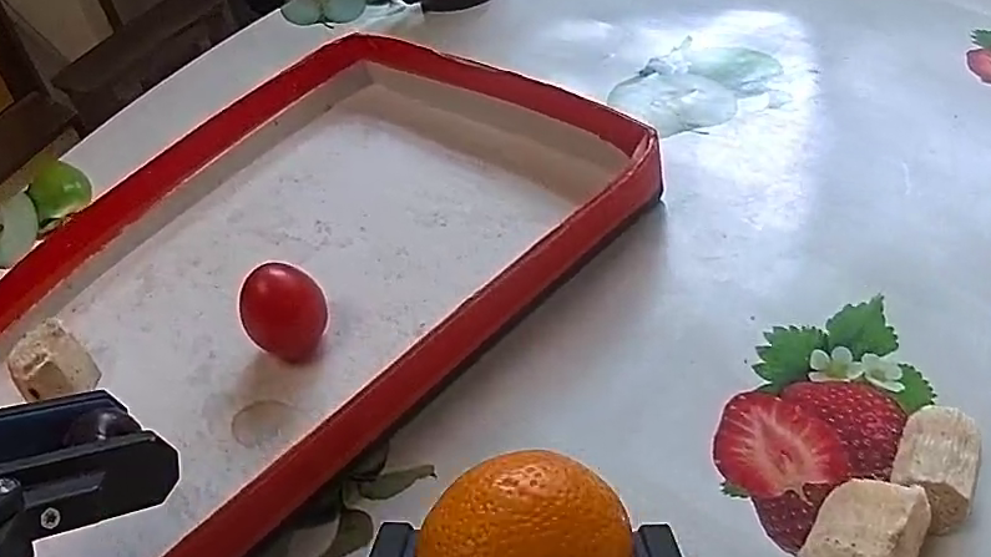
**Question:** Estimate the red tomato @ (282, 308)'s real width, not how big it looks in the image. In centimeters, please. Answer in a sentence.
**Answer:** The width across the red tomato @ (282, 308) works out to 3.2 centimeters.

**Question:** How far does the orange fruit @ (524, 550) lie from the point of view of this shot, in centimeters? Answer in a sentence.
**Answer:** In camera coordinates, the orange fruit @ (524, 550) has a depth of 10.5 centimeters.

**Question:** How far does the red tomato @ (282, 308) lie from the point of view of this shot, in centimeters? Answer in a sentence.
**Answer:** From the viewpoint of this photo, the red tomato @ (282, 308) is 24.6 centimeters away.

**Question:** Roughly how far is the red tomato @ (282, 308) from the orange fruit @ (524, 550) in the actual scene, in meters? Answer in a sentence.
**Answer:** Taking depth into account, the red tomato @ (282, 308) and the orange fruit @ (524, 550) are 0.167 meters apart.

